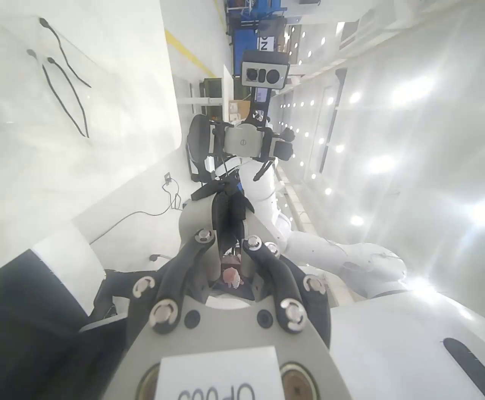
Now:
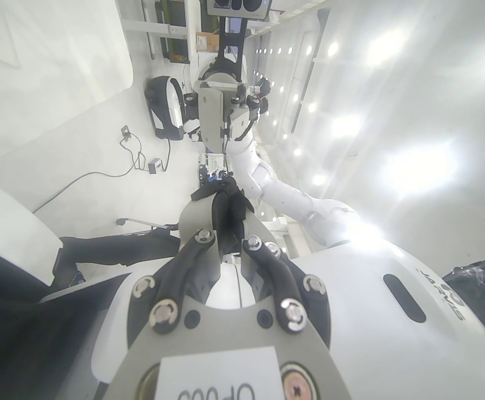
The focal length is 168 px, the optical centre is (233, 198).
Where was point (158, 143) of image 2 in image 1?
[193, 186]
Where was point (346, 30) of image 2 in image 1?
[365, 82]
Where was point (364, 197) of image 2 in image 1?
[419, 242]
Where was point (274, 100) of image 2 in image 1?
[300, 144]
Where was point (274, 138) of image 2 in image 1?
[301, 178]
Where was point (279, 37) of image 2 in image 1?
[301, 94]
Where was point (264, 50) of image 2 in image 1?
[287, 105]
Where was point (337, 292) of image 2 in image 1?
[383, 356]
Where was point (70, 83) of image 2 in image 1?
[141, 150]
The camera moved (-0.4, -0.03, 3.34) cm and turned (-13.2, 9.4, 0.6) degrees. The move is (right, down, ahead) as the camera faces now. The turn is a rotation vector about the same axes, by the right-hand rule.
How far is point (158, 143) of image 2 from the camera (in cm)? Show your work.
Match in image 1: (193, 186)
Lens distortion: small
Corrected for the turn = (193, 186) rotated by (13.2, -9.4, -0.6) degrees = (159, 144)
Disparity in x = 159 − 158 = 1 px, too small to triangulate
Depth by eye ≈ 231.8 cm
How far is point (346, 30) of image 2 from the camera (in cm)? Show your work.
Match in image 1: (365, 82)
Lens distortion: small
Corrected for the turn = (365, 82) rotated by (13.2, -9.4, -0.6) degrees = (345, 31)
Disparity in x = 345 − 346 = -1 px, too small to triangulate
Depth by eye ≈ 412.4 cm
